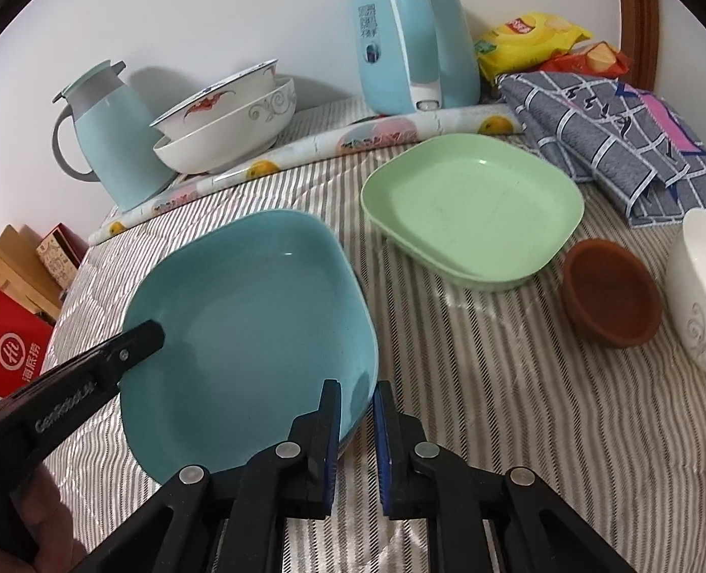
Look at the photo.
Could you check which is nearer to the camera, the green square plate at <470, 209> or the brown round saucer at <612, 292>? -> brown round saucer
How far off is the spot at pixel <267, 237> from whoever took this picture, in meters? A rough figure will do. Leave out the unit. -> 0.19
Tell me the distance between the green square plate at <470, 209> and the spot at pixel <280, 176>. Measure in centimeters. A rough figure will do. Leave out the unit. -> 20
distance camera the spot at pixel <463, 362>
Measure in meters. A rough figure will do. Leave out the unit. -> 0.16
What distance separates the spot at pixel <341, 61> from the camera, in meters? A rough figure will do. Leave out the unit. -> 0.38
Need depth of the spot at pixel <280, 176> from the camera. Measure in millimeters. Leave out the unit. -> 314
